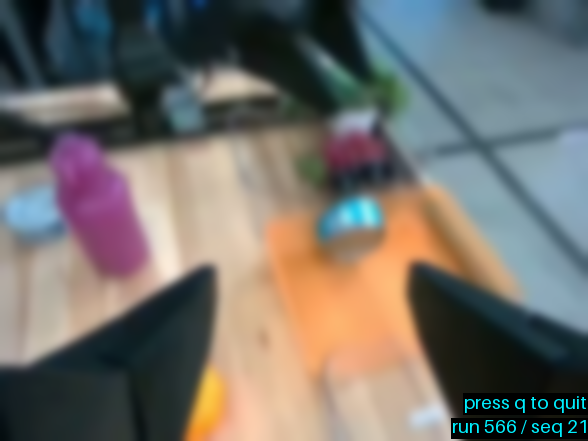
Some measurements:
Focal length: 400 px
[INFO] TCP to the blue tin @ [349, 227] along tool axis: 33.6 cm.
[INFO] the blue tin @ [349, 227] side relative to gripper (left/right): Right.
